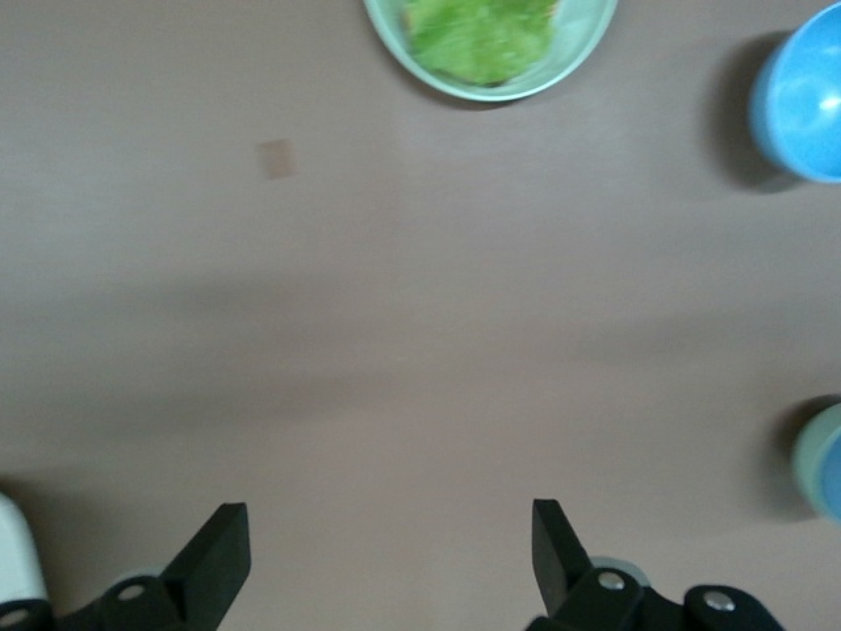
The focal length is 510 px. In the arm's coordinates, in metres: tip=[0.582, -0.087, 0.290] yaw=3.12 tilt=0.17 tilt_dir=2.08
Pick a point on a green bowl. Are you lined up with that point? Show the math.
Green bowl: at (582, 20)
Where the gripper would land: (383, 313)
Gap right in the image ≈ 0.170 m
Gap up in the image ≈ 0.237 m
Image right, in the arm's axes = (cos(yaw), sin(yaw)) = (cos(3.12), sin(3.12)) = (-1.000, 0.022)
Image up, in the arm's axes = (-sin(yaw), cos(yaw)) = (-0.022, -1.000)
Move = gap right * image right + gap up * image up = 0.170 * (-1.000, 0.022) + 0.237 * (-0.022, -1.000) = (-0.175, -0.233) m
Target = tip + move = (0.582, -0.087) + (-0.175, -0.233) = (0.407, -0.320) m
Distance to move = sqrt((-0.175)^2 + (-0.233)^2) = 0.291 m
Lined up (within 0.02 m)? 0.291 >= 0.02, so no
